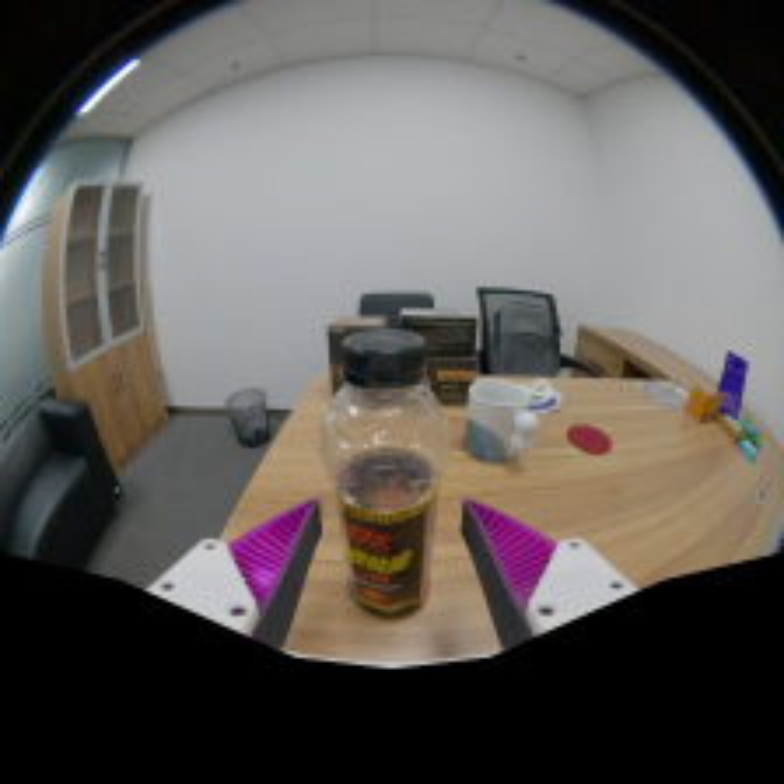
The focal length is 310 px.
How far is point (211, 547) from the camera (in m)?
0.085
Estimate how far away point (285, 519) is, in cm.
12.2
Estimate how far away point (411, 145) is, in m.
1.327
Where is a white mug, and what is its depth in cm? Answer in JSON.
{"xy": [498, 421], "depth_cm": 38.4}
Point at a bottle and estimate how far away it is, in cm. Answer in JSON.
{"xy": [386, 435], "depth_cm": 13.8}
